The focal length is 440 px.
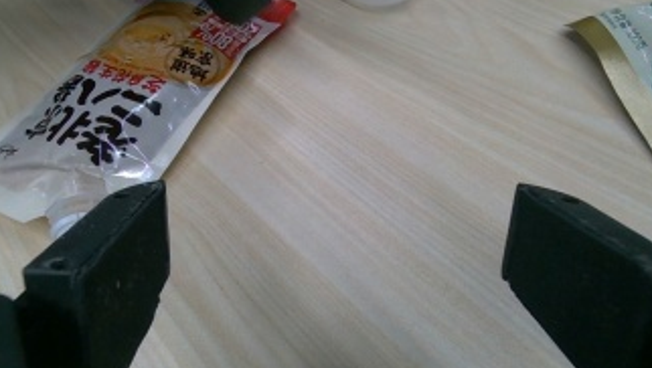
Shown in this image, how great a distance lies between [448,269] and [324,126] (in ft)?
0.255

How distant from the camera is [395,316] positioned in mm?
146

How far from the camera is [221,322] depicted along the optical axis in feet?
0.483

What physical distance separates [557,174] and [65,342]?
0.168 meters

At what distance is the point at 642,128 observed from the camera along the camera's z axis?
0.176 m

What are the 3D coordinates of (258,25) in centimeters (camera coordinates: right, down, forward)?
(-3.4, -7.9, 21.5)

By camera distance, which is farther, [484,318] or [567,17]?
[567,17]

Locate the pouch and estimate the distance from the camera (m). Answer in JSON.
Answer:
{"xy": [116, 81], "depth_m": 0.186}

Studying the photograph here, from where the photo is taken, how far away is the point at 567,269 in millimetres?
82

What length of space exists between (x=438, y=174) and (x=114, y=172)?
0.418 feet

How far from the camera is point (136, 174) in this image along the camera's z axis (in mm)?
171

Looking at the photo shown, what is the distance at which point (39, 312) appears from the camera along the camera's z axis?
0.059 meters

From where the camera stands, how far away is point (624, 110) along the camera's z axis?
18.6 cm

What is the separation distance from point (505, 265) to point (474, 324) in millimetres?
51

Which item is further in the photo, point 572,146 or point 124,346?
point 572,146

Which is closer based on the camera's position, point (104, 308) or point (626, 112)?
point (104, 308)

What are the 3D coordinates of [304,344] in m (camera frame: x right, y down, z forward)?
(-0.007, 0.052, 0.142)

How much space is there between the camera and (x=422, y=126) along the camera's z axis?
0.187 m
